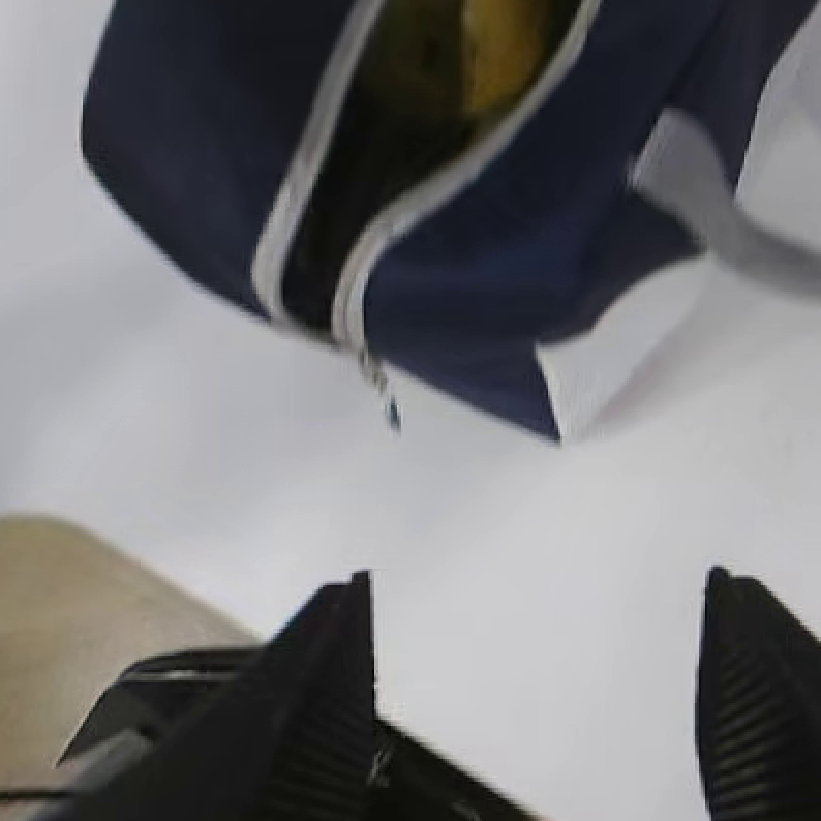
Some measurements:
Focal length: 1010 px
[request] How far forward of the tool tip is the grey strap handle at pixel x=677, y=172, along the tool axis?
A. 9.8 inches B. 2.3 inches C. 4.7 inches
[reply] C
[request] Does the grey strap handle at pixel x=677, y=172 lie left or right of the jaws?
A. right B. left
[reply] A
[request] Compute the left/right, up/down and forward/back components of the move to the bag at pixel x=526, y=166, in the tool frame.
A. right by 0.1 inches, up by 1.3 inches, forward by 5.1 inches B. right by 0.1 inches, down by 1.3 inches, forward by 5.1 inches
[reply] A
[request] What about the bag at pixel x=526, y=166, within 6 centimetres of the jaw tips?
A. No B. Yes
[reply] A
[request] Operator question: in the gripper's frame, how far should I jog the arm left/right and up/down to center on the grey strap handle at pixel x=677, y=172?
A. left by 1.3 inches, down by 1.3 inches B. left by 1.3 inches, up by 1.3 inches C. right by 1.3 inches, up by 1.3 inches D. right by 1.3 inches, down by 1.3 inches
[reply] C
